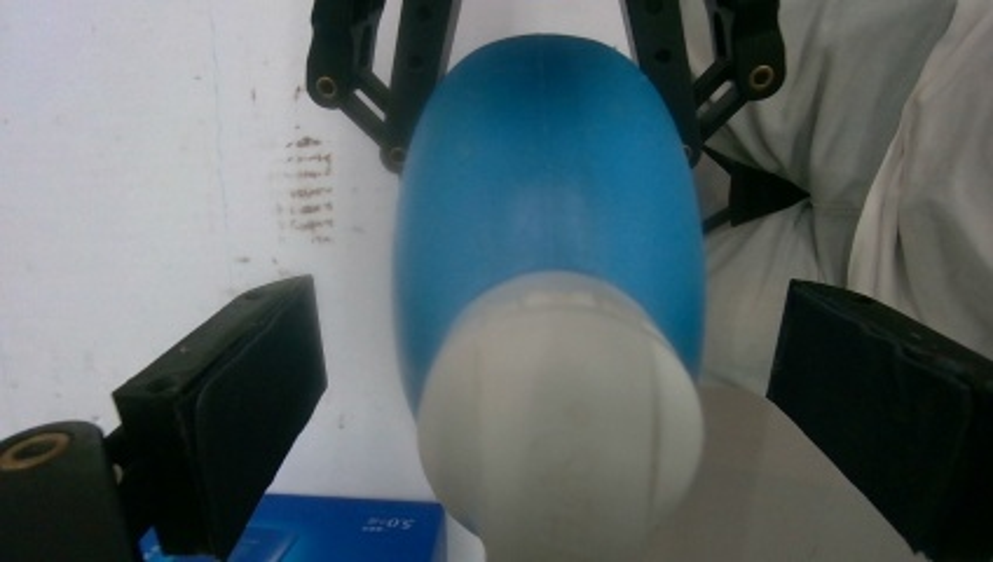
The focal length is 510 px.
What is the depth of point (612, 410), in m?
0.06
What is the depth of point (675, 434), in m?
0.06
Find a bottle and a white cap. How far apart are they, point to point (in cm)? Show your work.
Bottle: at (525, 478), depth ≈ 6.4 cm
White cap: at (560, 417), depth ≈ 6.2 cm
Difference in the image plane ≈ 0.9 cm
Depth difference = 6.4 − 6.2 = 0.2 cm
Total distance = √(difference in the image plane² + depth difference²) = √(0.9² + 0.2²) = 0.9 cm
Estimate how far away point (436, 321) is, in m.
0.08
